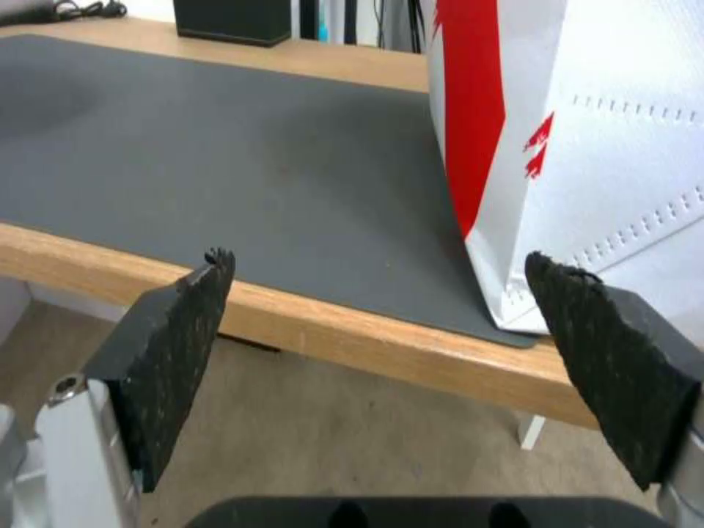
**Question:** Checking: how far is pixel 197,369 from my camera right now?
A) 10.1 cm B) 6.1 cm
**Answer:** A

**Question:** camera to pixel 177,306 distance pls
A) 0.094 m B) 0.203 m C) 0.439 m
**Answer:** A

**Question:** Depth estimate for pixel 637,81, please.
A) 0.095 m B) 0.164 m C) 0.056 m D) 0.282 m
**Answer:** B

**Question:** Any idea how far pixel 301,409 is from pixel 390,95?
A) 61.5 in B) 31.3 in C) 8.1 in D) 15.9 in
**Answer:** B

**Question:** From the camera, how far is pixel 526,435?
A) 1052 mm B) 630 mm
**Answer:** A

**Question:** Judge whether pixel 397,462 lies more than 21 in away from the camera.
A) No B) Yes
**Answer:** B

